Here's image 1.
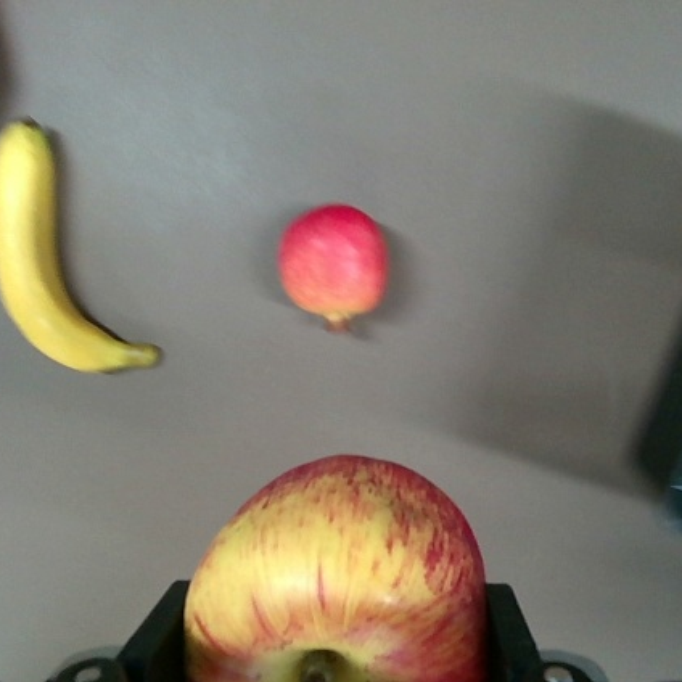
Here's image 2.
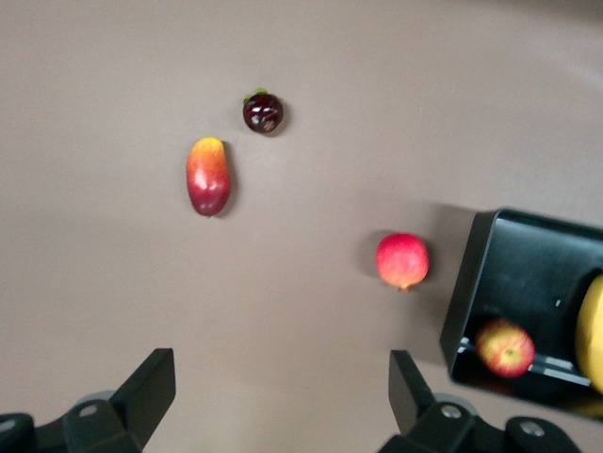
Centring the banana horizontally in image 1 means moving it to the right.
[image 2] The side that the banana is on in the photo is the right.
